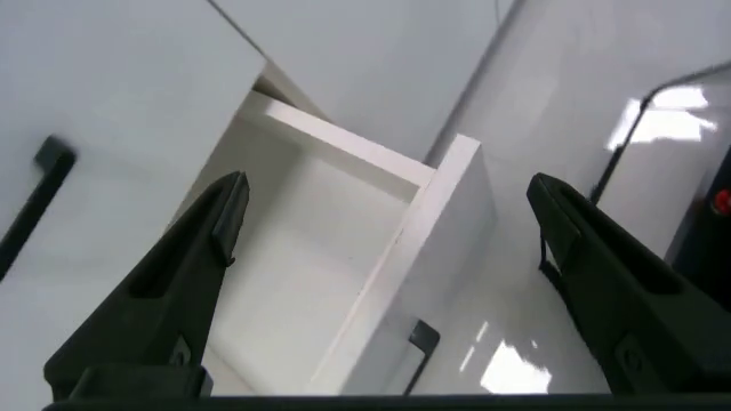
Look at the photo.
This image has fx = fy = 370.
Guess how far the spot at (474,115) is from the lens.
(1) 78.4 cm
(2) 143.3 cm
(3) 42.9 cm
(1) 78.4 cm
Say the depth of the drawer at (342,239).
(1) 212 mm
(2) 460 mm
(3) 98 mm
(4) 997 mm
(2) 460 mm
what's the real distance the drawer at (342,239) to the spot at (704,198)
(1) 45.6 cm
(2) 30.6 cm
(1) 45.6 cm
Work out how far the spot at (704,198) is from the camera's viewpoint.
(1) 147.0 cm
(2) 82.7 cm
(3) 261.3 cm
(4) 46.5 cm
(4) 46.5 cm
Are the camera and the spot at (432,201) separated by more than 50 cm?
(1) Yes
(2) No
(2) No
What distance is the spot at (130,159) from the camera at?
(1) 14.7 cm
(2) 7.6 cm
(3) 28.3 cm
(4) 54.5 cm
(3) 28.3 cm
